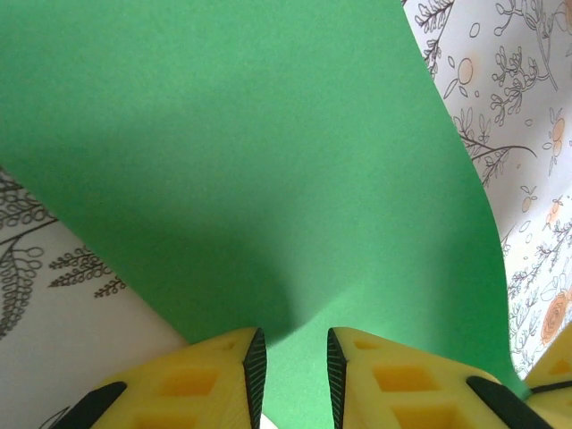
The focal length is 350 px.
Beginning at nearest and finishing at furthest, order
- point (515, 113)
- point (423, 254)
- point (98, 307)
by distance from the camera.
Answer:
point (98, 307)
point (423, 254)
point (515, 113)

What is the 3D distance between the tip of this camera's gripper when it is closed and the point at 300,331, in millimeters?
7

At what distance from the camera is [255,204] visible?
8.3 centimetres

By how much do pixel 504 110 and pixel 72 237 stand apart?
158 millimetres

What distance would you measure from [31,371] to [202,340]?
0.033 meters

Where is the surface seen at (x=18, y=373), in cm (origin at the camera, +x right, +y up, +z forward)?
(-5.0, -2.9, 6.4)

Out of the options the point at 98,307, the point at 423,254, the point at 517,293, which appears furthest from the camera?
the point at 517,293

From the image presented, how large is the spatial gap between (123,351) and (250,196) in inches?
1.72

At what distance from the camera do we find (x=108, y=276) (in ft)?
0.227

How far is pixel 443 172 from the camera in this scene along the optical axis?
124 millimetres

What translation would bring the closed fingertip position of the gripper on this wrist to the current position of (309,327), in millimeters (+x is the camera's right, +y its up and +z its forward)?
(4, 1, 9)

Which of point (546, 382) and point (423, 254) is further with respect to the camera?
point (423, 254)

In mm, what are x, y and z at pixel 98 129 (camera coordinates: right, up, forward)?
(-34, 15, 62)

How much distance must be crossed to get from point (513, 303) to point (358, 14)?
17.9cm

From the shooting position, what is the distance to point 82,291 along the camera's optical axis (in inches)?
2.65

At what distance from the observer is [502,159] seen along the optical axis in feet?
0.492

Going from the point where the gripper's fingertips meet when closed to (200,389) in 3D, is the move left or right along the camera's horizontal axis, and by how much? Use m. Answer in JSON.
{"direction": "left", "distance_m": 0.020}

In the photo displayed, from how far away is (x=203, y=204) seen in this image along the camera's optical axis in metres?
0.076

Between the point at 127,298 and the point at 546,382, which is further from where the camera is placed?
the point at 546,382

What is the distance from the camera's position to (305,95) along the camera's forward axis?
85 mm

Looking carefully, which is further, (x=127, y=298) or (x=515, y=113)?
(x=515, y=113)

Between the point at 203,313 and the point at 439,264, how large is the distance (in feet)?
0.314

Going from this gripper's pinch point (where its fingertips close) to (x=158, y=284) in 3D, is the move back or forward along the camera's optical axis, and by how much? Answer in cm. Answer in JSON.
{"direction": "back", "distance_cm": 1.9}

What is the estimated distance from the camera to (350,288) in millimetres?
109

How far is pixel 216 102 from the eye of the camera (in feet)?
0.240

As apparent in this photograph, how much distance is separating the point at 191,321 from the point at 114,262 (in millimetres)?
23

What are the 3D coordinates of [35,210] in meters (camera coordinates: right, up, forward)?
(-0.044, 0.001, 0.060)
